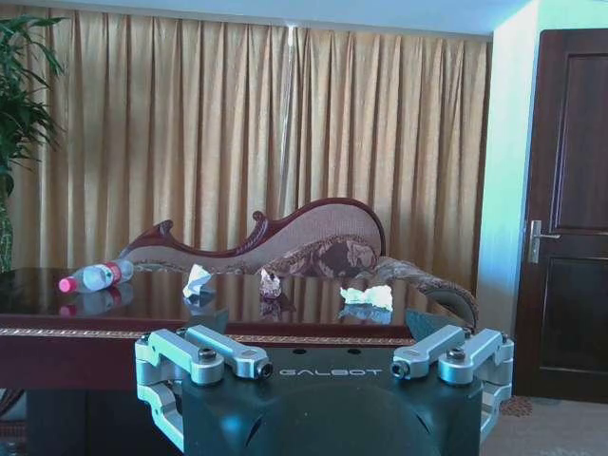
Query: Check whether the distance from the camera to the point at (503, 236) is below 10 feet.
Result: yes
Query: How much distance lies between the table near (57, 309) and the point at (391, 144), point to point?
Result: 8.5 feet
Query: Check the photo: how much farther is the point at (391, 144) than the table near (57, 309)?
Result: 7.0 feet
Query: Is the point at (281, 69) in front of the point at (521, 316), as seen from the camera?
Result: no
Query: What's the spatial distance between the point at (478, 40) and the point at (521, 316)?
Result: 7.1 feet
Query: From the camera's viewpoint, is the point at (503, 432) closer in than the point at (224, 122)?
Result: yes
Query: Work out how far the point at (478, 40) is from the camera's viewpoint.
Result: 9.5 feet
